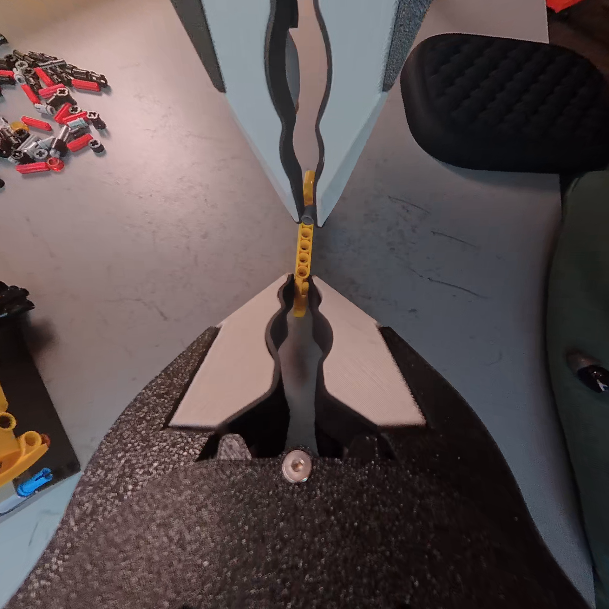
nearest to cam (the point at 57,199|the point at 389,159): point at 57,199
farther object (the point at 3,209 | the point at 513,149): point at 513,149
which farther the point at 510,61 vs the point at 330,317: point at 510,61
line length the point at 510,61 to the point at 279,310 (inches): 11.6
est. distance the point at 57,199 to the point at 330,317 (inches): 7.4
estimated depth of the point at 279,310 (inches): 4.1
